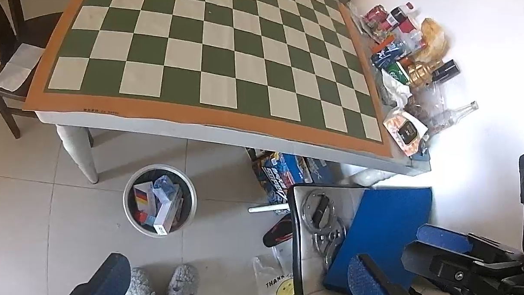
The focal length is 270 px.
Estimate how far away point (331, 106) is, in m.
0.615
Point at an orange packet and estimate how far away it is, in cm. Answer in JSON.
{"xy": [406, 131], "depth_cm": 67.4}
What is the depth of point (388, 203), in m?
0.879
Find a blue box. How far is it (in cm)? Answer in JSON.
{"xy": [288, 172], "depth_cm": 110.5}
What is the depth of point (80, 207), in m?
0.974
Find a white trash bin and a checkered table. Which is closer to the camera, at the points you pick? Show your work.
White trash bin: pixel (150, 232), depth ~ 81.9 cm
Checkered table: pixel (210, 27), depth ~ 53.2 cm
Comparison: 53.2 < 81.9
Closer to the camera: checkered table
